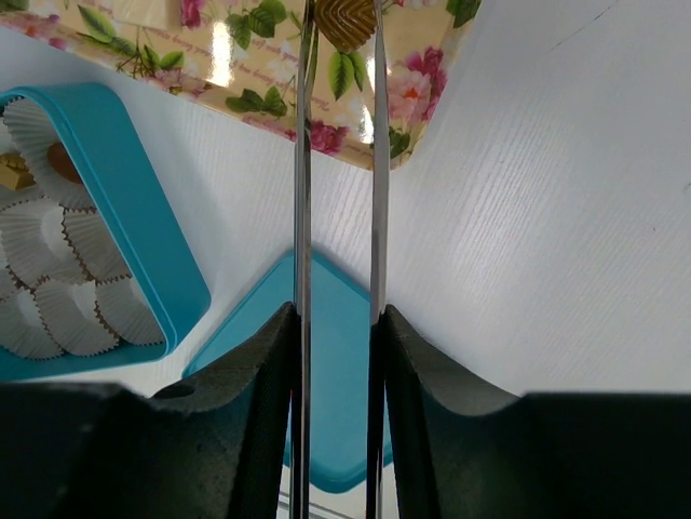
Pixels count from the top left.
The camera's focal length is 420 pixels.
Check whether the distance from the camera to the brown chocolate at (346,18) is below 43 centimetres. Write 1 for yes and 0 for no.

1

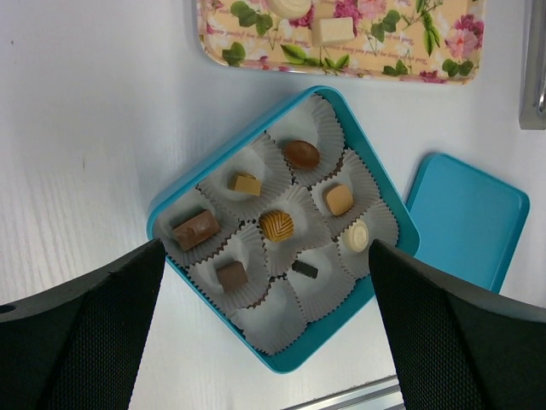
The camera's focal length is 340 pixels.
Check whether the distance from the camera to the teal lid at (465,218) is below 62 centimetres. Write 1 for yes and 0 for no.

1

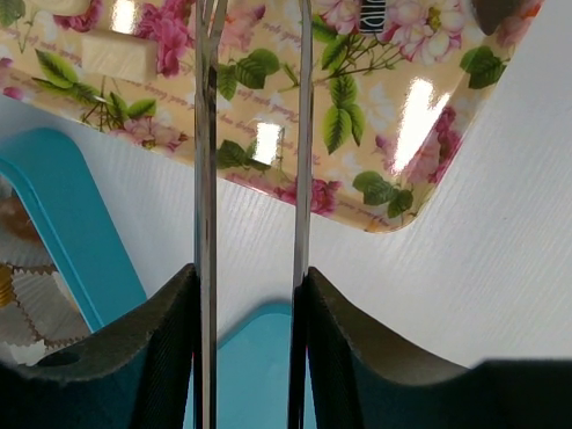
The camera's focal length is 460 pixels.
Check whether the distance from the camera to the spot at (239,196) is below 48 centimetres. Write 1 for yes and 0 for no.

1

